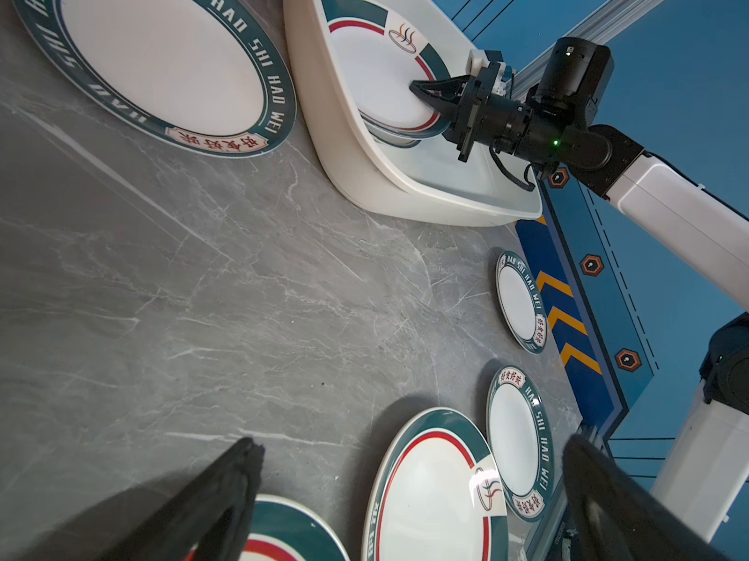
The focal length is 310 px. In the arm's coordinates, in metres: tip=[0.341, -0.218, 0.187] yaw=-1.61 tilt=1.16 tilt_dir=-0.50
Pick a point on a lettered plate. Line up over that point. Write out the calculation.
Lettered plate: pixel (178, 65)
Spot straight below the gripper: (215, 459)
Gap right in the picture: about -0.101 m
Gap up in the picture: about 0.266 m
Picture right, in the arm's axes = (cos(yaw), sin(yaw)) = (cos(-1.61), sin(-1.61)) = (-0.039, -0.999)
Picture up, in the arm's axes = (-sin(yaw), cos(yaw)) = (0.999, -0.039)
Move = gap right * picture right + gap up * picture up = -0.101 * (-0.039, -0.999) + 0.266 * (0.999, -0.039) = (0.270, 0.091) m
Target = tip + move = (0.341, -0.218) + (0.270, 0.091) = (0.611, -0.127) m
Length of the move = sqrt(0.270^2 + 0.091^2) = 0.285 m
Lined up before the move (within 0.02 m)? 0.285 >= 0.02, so no
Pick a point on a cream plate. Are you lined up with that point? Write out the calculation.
Cream plate: pixel (518, 431)
Spot straight below the gripper: (215, 459)
Gap right in the picture: about 0.398 m
Gap up in the picture: about 0.029 m
Picture right, in the arm's axes = (cos(yaw), sin(yaw)) = (cos(-1.61), sin(-1.61)) = (-0.039, -0.999)
Picture up, in the arm's axes = (-sin(yaw), cos(yaw)) = (0.999, -0.039)
Move = gap right * picture right + gap up * picture up = 0.398 * (-0.039, -0.999) + 0.029 * (0.999, -0.039) = (0.013, -0.399) m
Target = tip + move = (0.341, -0.218) + (0.013, -0.399) = (0.354, -0.617) m
Length of the move = sqrt(0.013^2 + (-0.399)^2) = 0.399 m
Lined up (within 0.02 m)? 0.399 >= 0.02, so no
